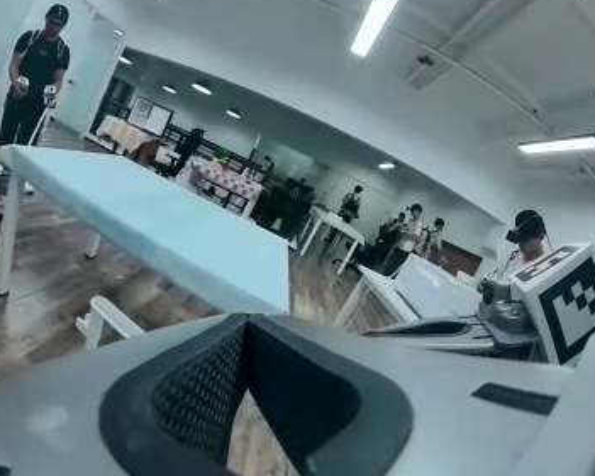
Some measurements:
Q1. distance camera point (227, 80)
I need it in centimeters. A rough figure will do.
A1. 353 centimeters.

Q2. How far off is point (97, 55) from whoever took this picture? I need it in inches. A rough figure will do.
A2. 117 inches.

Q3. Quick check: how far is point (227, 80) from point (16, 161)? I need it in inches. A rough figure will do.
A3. 148 inches.

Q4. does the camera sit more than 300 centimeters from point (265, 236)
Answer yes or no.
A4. No.

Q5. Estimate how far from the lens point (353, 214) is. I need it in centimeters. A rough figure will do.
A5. 555 centimeters.

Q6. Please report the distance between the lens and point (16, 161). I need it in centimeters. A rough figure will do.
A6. 57 centimeters.

